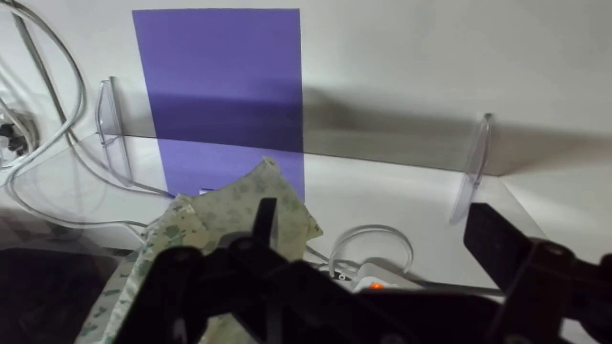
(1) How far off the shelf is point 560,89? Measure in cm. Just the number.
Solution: 0.0
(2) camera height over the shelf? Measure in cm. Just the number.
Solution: 56.3
